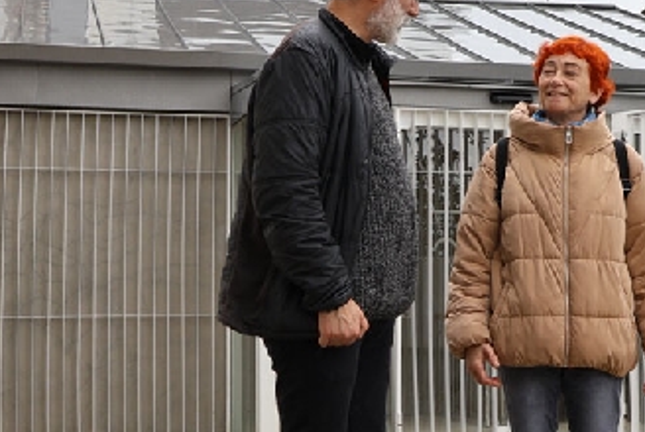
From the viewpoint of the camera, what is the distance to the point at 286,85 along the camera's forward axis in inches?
142

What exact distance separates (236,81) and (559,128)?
6.17 meters

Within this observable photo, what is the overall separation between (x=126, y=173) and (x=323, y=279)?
6.72 metres

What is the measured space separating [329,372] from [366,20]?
993 mm

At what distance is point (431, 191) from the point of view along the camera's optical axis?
9252 millimetres

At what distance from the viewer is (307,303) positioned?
351 centimetres

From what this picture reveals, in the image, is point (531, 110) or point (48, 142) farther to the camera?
point (48, 142)

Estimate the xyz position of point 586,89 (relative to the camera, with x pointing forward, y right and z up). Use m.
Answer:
(4.10, 0.78, 0.38)

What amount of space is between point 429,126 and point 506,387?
17.4ft

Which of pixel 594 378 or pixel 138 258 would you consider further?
pixel 138 258

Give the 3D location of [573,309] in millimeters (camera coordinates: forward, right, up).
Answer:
(3945, 713, -267)

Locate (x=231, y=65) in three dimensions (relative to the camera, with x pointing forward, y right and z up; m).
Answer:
(9.98, -0.65, 1.07)

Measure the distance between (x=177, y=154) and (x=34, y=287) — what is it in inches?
53.4

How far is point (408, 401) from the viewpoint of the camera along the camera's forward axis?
9227 millimetres

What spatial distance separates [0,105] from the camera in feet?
32.0

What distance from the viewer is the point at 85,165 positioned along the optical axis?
32.7ft

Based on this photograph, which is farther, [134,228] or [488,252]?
[134,228]

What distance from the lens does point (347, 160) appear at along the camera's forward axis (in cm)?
369

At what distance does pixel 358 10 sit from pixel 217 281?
635 centimetres

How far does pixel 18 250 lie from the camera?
987 cm

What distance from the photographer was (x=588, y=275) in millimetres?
3976
